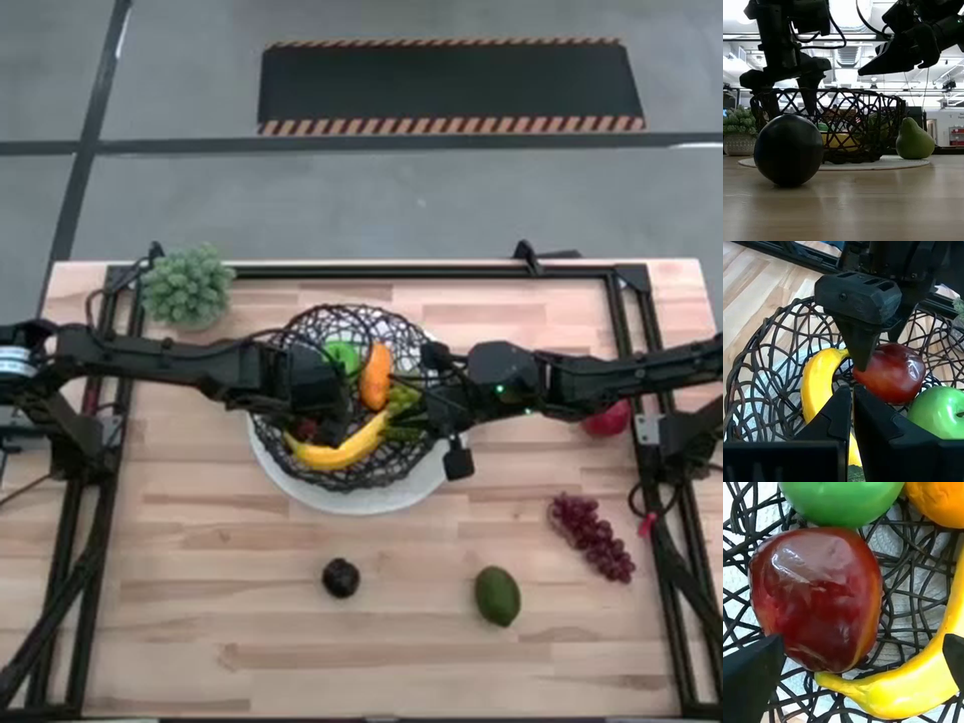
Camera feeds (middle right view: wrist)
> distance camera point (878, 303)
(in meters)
roughly 0.135 meters
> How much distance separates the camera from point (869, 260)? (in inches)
roughly 7.5 inches
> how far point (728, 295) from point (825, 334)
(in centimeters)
roughly 18.8 centimeters
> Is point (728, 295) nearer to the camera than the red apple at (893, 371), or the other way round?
the red apple at (893, 371)
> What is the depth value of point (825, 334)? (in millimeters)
roughly 347 millimeters
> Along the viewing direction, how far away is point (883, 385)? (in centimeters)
roughly 24.8 centimeters
